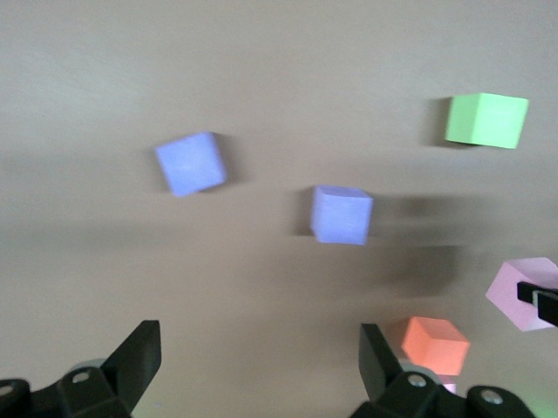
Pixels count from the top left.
The orange block seen at (434, 346) - right of the hand or not? Answer yes or no.
Yes
The pink block seen at (539, 272) left of the gripper? Answer yes or no.
No
Would a 10 centimeters advance of the TCP along its approach vector fall short of the pink block seen at (539, 272)? Answer yes or no.
Yes
